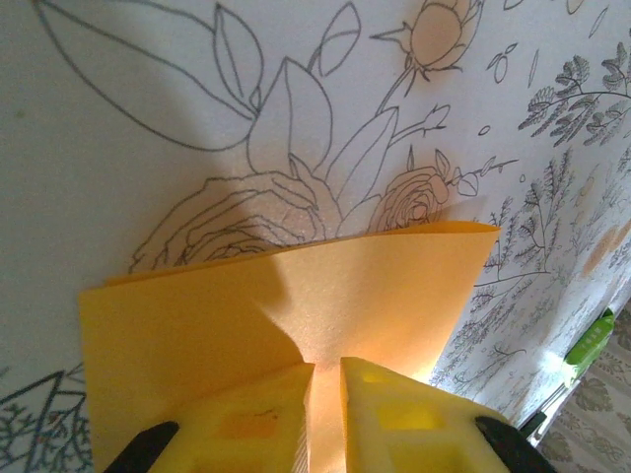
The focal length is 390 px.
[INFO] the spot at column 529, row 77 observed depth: 9.2 cm.
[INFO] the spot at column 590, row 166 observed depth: 15.2 cm.
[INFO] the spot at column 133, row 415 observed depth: 6.4 cm.
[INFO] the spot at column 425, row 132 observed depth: 7.7 cm.
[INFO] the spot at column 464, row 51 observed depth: 7.3 cm.
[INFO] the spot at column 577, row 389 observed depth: 65.3 cm.
